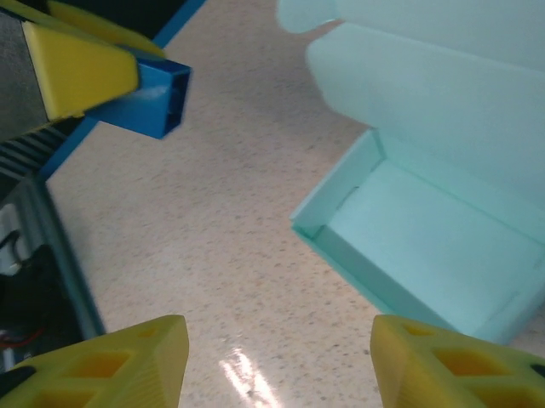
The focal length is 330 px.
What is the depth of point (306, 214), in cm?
27.1
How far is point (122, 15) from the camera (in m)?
0.58
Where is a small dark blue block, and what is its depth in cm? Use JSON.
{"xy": [150, 110], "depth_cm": 15.3}
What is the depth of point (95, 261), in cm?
42.4
